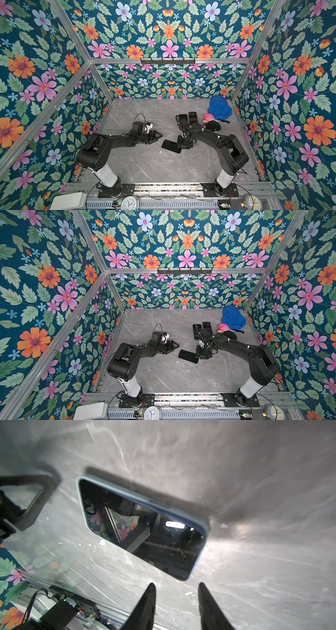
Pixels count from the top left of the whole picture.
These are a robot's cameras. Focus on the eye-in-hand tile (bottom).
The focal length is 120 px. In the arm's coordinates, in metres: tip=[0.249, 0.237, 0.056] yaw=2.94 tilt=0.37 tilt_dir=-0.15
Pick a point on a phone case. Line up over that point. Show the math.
Phone case: pixel (201, 547)
Spot straight below the gripper: (187, 552)
Gap right in the picture ≈ 0.014 m
Gap up in the picture ≈ 0.011 m
Picture right, in the arm's axes = (cos(yaw), sin(yaw)) = (cos(2.94), sin(2.94)) = (-0.980, 0.200)
Picture up, in the arm's axes = (-sin(yaw), cos(yaw)) = (-0.200, -0.980)
Move = gap right × picture right + gap up × picture up = 0.014 × (-0.980, 0.200) + 0.011 × (-0.200, -0.980) = (-0.016, -0.008) m
New position = tip + move = (0.249, 0.237) + (-0.016, -0.008) = (0.233, 0.229) m
Length of the move = √((-0.016)² + (-0.008)²) = 0.018 m
Already lined up (within 0.02 m)? 0.018 < 0.02, so yes
